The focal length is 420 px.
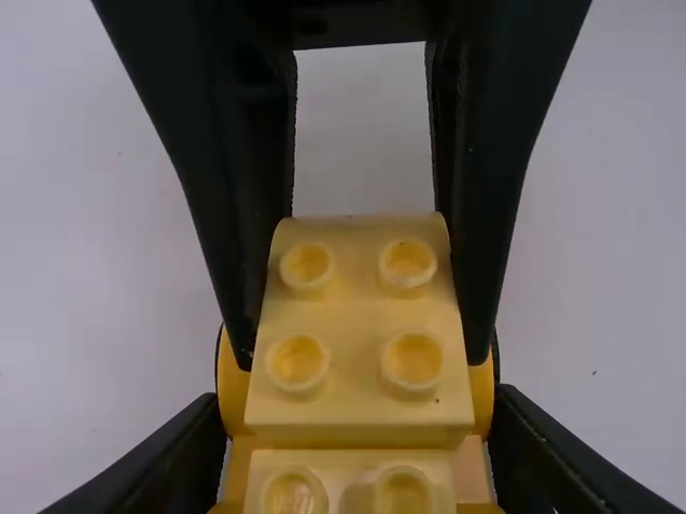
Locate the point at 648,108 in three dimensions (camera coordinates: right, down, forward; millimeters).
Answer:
(128, -62, 171)

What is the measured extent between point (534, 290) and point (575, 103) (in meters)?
0.100

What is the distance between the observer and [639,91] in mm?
178

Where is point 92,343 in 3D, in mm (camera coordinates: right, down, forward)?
(-74, 26, 125)

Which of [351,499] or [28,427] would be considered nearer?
[351,499]

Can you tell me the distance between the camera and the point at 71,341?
12.6 centimetres

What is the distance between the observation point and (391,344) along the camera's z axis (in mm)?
65

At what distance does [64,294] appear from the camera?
0.445ft

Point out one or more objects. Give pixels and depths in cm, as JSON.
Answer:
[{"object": "yellow blocks", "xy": [359, 369], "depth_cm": 6.6}]

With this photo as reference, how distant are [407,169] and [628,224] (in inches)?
3.04

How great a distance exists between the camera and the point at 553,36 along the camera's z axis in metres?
0.052

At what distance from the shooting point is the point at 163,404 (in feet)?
0.369

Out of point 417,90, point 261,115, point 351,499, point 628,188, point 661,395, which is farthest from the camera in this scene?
point 417,90

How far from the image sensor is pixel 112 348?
12.3cm

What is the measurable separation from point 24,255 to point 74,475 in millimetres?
82

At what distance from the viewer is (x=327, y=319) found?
71 mm

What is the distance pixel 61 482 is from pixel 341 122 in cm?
15.1

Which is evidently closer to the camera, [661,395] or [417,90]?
[661,395]
